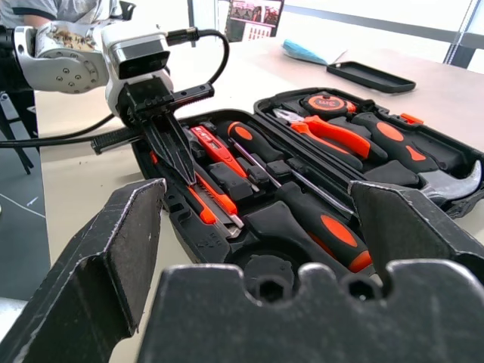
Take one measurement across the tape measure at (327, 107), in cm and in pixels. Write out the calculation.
True span ≈ 6.6 cm
Opposite edges: (304, 107), (355, 107)
Apparent span = 355 - 304 = 51 px
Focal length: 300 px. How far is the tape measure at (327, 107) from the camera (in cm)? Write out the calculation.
Distance from the camera = focal length × true span / apparent span = 300 × 6.6 / 51 = 38.8 cm
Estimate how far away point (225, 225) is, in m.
0.220
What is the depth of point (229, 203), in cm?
23.5
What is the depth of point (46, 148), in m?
0.340
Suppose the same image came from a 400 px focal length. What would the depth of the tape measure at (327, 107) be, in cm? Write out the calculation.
Distance from the camera = focal length × true span / apparent span = 400 × 6.6 / 51 = 51.8 cm
